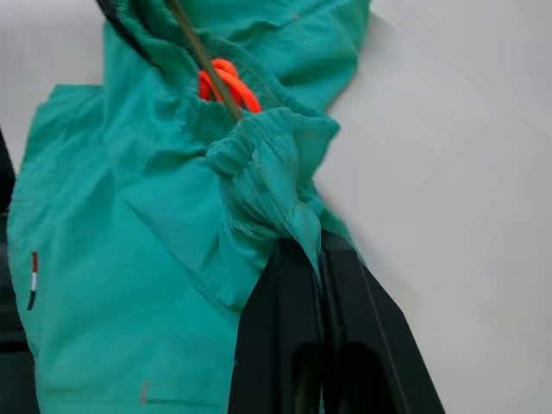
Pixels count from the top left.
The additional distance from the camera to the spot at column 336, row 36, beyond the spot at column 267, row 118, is 14.1 cm.
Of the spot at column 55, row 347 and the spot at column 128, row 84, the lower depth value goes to the spot at column 55, row 347.
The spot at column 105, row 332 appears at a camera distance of 15.9 cm.
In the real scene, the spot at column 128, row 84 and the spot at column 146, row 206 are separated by 8.2 cm, point to point.
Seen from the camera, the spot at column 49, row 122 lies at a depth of 22.1 cm.
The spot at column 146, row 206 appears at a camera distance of 18.3 cm.
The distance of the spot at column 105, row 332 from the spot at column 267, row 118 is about 13.3 cm.
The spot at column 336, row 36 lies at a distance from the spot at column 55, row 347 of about 24.1 cm.
